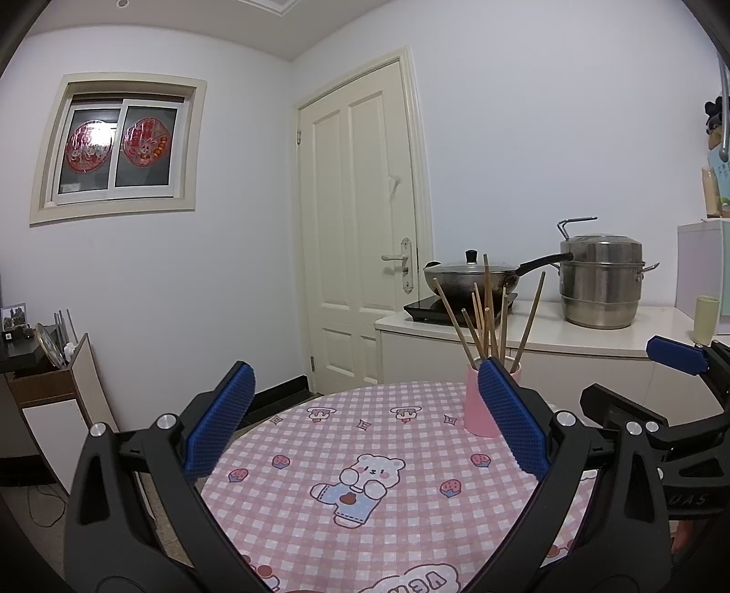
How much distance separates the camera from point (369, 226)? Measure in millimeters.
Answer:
Around 1428 millimeters.
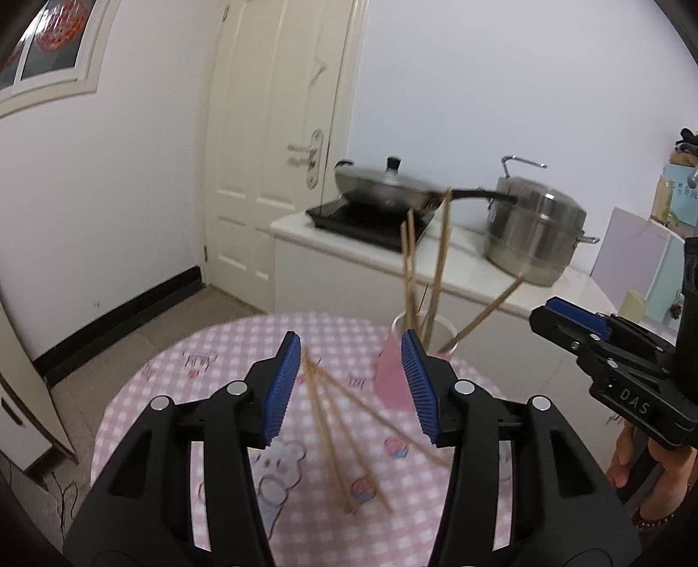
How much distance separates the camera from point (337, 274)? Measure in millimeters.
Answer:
Around 609 millimeters.
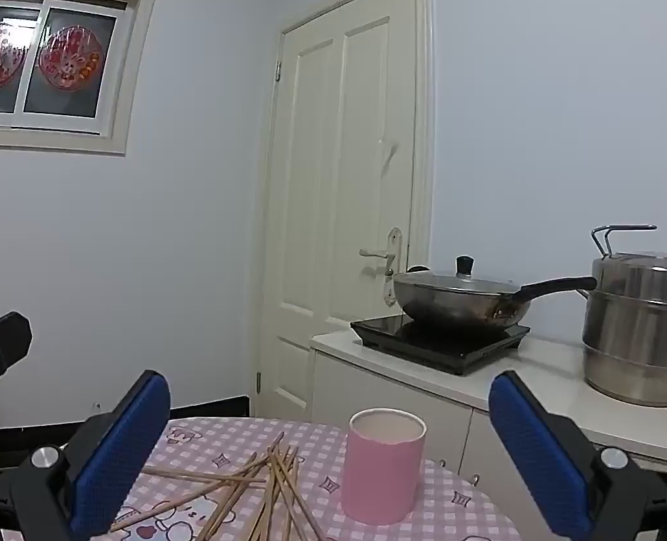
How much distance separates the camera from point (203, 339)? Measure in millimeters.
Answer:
Around 1830 millimeters.
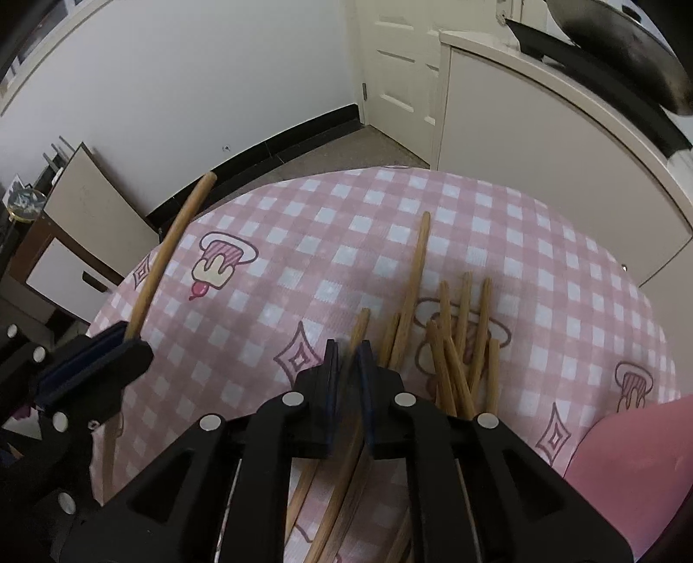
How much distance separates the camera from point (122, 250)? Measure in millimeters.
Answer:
Around 810 millimeters.
